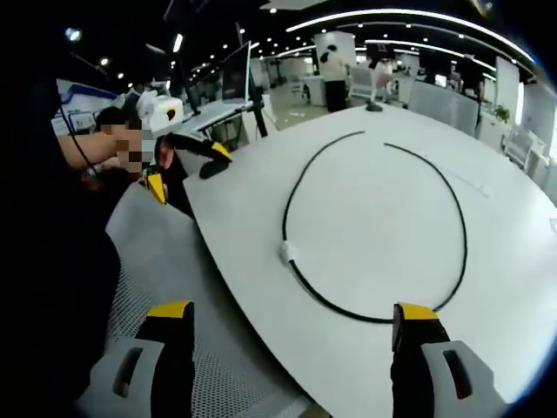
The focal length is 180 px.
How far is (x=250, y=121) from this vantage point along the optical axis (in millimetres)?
1884

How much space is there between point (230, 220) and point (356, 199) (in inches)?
9.84

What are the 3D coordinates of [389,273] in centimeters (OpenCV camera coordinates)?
(14.3, 7.8, 22.1)

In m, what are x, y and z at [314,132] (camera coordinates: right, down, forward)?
(0.099, -0.303, 0.607)

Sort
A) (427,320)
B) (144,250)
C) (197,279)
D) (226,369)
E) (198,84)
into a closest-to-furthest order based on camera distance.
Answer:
(427,320), (226,369), (144,250), (197,279), (198,84)

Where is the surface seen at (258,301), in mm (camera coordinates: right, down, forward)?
(-38, 115, 229)

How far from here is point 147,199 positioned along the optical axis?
11.42 inches

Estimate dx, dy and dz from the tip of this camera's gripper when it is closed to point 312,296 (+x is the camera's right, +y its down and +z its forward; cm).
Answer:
(2.9, 4.2, 9.8)

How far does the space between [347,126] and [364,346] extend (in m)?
0.685

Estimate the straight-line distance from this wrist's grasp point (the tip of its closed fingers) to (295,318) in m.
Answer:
0.103

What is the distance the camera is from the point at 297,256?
0.893ft

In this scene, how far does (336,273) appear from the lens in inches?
9.43

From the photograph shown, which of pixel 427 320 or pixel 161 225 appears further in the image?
pixel 161 225

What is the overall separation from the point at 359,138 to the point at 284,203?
367 millimetres

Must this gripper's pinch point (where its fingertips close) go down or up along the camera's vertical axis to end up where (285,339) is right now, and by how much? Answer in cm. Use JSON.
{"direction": "down", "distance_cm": 8.6}

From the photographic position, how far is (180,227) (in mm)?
340

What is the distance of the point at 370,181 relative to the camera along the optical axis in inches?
14.36

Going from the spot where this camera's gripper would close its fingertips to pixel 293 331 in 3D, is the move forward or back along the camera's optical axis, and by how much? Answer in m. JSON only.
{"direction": "forward", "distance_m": 0.068}

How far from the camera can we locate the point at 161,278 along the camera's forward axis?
0.212 metres

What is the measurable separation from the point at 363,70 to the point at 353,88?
1.277 feet

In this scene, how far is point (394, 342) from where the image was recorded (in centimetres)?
6.6

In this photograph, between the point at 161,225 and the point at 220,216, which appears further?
the point at 220,216

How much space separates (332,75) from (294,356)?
368.1 cm

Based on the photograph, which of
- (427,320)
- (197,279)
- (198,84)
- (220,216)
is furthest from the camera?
(198,84)

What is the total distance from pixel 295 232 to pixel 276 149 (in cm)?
34.6

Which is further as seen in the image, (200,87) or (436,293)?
(200,87)

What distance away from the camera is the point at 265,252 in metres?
0.286
